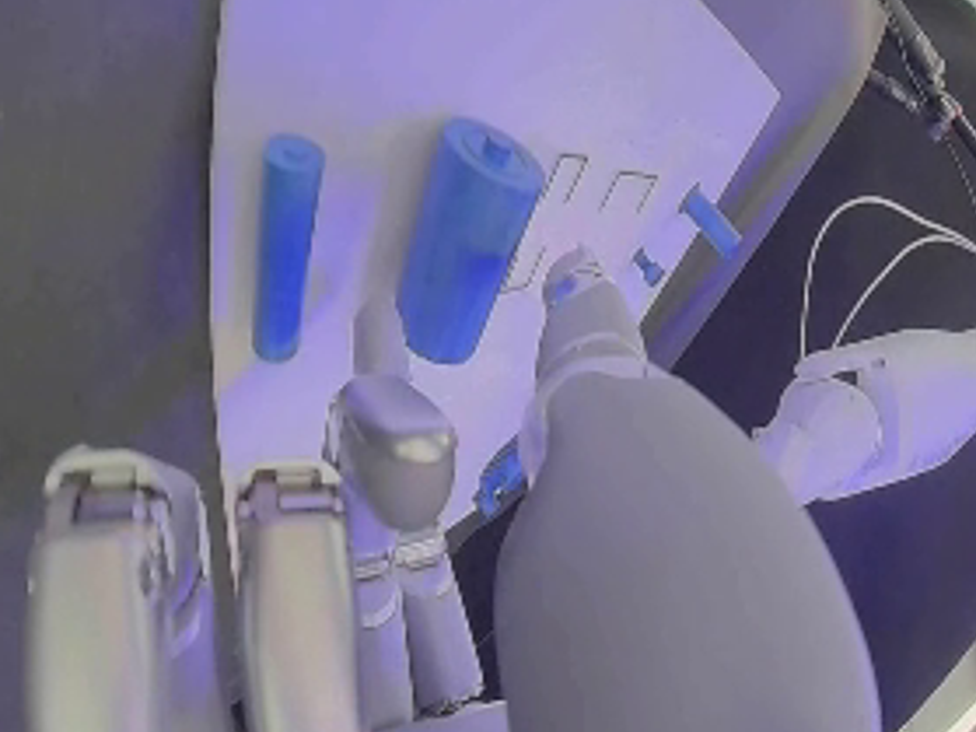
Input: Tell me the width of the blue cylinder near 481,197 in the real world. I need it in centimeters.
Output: 3
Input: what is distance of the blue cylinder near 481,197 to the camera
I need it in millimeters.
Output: 121
